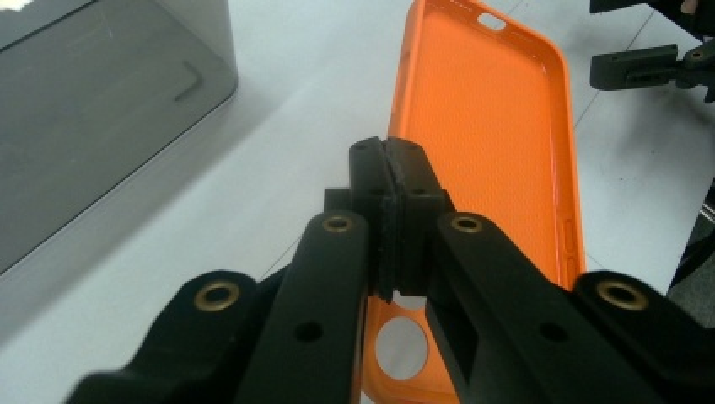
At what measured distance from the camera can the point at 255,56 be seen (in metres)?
0.235

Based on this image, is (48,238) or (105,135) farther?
(105,135)

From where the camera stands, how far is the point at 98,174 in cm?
19.2

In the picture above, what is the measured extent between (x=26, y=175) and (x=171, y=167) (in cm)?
6.8

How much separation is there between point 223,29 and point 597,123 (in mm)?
266

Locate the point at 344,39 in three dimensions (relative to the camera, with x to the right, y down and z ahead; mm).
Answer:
(-9, -113, 253)

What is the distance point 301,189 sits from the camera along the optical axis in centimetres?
21.4

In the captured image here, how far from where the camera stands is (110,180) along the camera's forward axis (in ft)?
0.631

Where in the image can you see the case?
(498,143)

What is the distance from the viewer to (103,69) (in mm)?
211

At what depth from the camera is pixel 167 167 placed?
0.202m

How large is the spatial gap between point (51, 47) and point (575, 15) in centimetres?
38.1

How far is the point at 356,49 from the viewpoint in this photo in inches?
9.92

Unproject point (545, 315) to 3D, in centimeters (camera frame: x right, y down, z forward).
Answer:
(2.7, 1.7, 5.3)

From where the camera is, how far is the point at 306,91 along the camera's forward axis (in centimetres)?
23.4

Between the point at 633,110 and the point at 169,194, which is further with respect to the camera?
the point at 633,110

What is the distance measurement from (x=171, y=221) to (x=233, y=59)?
0.327 ft
